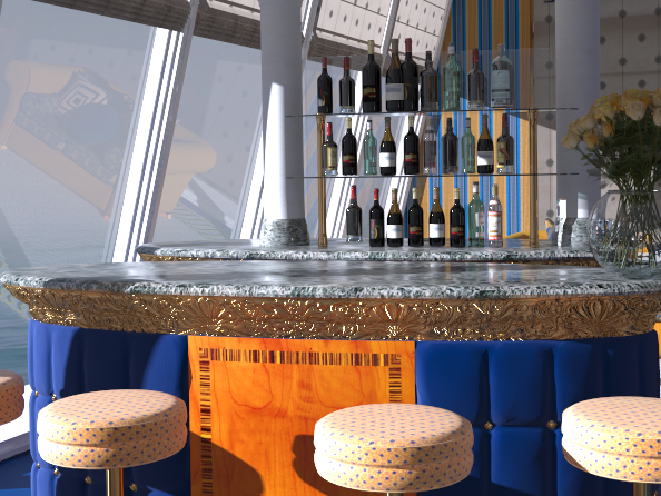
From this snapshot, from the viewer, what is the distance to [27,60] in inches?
990

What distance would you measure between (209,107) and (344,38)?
70.7 feet

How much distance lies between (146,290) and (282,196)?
4.43 ft

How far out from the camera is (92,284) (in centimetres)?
308

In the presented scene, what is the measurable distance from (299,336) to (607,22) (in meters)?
6.84

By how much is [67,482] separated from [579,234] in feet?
7.10

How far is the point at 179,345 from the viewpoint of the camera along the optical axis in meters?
3.04

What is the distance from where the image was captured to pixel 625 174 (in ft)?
9.73

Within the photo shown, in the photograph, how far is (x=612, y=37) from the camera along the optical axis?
8.83 meters

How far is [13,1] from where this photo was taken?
24949 mm

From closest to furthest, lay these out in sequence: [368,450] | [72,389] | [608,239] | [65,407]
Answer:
[368,450], [65,407], [608,239], [72,389]

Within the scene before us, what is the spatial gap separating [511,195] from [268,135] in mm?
1065

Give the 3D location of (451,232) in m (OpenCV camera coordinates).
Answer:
(0.49, -0.06, 4.04)

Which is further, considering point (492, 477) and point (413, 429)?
point (492, 477)

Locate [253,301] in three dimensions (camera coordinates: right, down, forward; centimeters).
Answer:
(-23, 16, 290)

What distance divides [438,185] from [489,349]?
1.42 m

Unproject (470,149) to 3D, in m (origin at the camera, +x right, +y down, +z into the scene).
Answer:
(0.56, -0.40, 3.98)

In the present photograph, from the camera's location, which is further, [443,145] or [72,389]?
[443,145]

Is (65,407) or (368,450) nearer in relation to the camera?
(368,450)

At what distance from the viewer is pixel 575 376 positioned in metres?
2.85

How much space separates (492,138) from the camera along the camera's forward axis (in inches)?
161

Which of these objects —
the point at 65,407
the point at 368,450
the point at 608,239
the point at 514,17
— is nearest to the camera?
the point at 368,450

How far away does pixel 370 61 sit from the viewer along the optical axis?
405 cm
